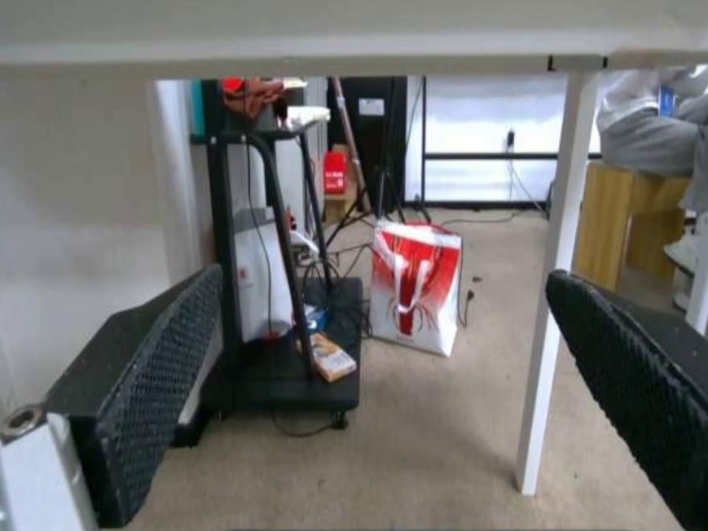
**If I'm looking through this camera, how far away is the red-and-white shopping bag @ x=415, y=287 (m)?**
1.27 m

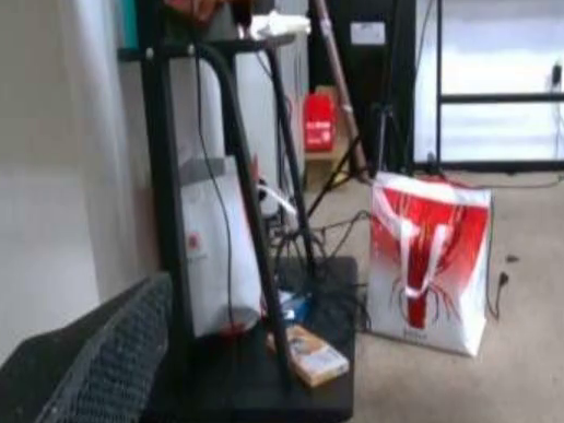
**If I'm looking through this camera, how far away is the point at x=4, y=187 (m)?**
0.89 m

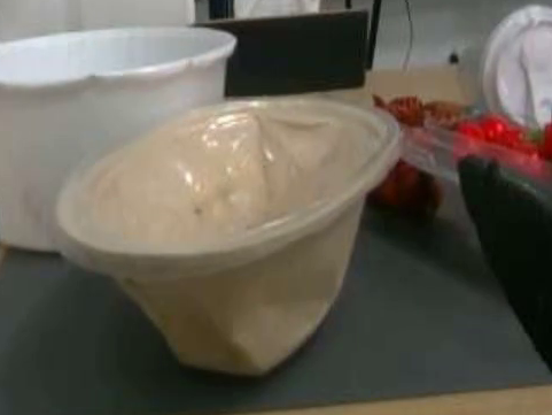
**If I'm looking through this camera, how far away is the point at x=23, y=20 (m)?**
0.73 m

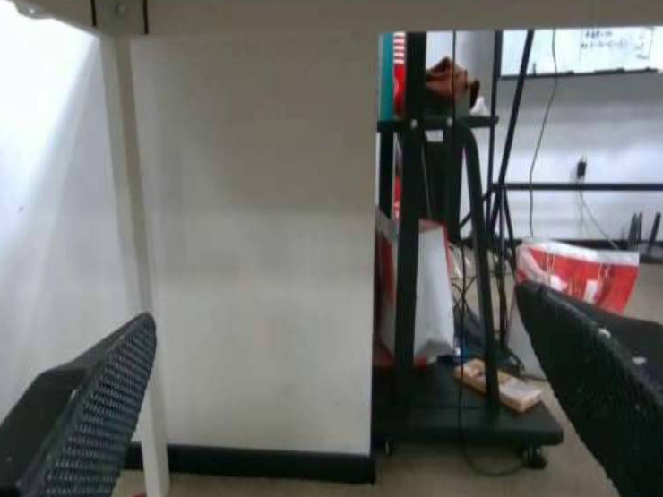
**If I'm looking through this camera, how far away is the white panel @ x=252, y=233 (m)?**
0.83 m

